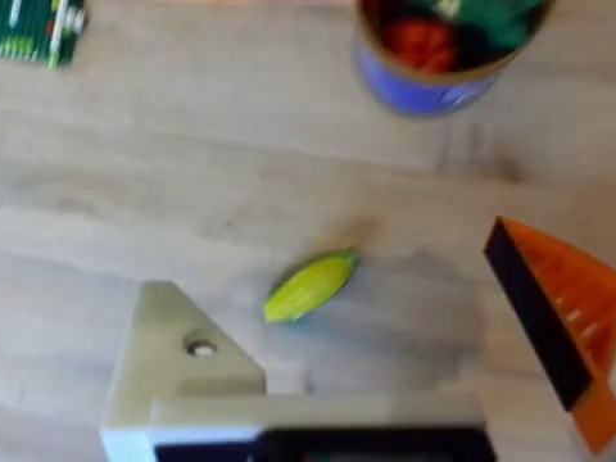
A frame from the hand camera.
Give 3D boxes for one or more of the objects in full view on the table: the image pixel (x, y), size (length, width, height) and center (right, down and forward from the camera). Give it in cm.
1. yellow toy vegetable: [317, 280]; [9.5, 3.5, 2.5]; [0.3, 4.9, 41.5] cm

